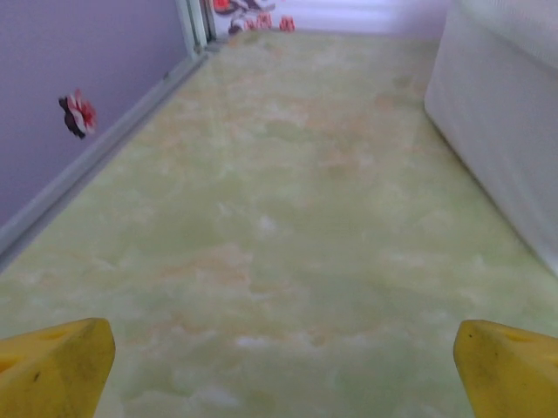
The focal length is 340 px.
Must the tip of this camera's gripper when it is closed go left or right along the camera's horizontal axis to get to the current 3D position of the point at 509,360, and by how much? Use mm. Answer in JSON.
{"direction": "right", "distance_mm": 49}

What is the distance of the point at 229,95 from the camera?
315 mm

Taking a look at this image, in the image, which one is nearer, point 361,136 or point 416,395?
point 416,395

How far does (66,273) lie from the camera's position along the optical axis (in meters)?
0.18

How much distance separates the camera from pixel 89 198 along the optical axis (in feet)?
0.73

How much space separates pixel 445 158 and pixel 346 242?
106 millimetres

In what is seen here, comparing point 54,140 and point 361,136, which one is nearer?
point 361,136

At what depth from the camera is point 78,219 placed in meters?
0.21

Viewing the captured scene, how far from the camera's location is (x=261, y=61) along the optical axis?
36.6 centimetres

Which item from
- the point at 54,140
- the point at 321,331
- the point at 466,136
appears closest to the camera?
the point at 321,331

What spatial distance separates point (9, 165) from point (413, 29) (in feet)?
1.46

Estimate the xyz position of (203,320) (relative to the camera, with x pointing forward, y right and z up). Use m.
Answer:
(0.161, -0.036, -0.053)

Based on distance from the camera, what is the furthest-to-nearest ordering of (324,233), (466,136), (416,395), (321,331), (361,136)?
(361,136), (466,136), (324,233), (321,331), (416,395)

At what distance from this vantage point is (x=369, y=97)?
30.1 cm

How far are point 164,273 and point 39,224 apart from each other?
0.15 metres

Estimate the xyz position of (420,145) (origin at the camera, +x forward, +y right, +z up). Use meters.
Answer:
(0.248, 0.103, 0.046)

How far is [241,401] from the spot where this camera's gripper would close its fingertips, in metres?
0.07

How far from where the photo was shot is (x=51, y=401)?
72mm

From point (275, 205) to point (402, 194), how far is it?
0.08 metres

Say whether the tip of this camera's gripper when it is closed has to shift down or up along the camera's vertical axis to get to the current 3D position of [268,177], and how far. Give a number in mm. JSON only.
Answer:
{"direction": "up", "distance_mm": 51}

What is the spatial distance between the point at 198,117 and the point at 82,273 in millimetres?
159

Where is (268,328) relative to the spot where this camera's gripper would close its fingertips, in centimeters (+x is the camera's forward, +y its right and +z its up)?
(6.2, -0.6, -2.5)

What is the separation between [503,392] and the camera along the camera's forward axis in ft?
0.25

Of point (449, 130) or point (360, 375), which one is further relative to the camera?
point (449, 130)

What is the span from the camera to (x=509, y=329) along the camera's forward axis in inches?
3.28

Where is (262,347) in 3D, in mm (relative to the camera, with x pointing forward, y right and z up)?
(151, -7, -61)

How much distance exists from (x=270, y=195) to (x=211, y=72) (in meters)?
0.20
